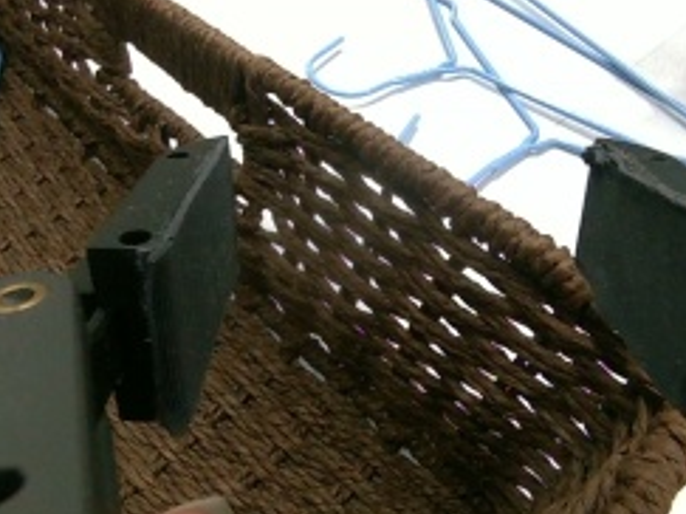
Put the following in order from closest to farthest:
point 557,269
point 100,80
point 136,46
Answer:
point 557,269, point 136,46, point 100,80

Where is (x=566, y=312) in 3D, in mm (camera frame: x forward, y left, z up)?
(139, -51, -13)

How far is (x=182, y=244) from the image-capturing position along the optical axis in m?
0.084

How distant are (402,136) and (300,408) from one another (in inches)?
6.74

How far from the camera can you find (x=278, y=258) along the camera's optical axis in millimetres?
218

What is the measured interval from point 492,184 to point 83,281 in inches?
10.62

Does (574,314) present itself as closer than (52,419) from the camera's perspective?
No

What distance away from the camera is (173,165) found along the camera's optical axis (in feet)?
0.325

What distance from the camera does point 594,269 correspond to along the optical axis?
0.108 meters

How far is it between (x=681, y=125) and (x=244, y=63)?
1.001 ft

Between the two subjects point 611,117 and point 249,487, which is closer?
point 249,487

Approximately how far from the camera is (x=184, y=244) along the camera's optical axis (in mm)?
85

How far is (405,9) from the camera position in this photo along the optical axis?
431mm

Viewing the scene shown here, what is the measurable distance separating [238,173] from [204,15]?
0.769ft

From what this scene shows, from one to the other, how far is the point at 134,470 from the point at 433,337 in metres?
0.114

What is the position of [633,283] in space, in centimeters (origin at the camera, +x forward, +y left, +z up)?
(9.5, -4.6, -0.4)

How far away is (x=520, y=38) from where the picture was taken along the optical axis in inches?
16.53

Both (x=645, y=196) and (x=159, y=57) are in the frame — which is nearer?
(x=645, y=196)

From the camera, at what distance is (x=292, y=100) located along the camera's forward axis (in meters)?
0.176

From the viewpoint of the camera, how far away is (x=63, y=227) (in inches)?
10.88

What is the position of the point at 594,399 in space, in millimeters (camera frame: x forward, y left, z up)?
(145, -60, -34)

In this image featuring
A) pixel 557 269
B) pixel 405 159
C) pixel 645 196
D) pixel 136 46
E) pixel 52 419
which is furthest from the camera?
pixel 136 46

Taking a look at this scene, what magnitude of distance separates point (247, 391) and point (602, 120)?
0.272 metres
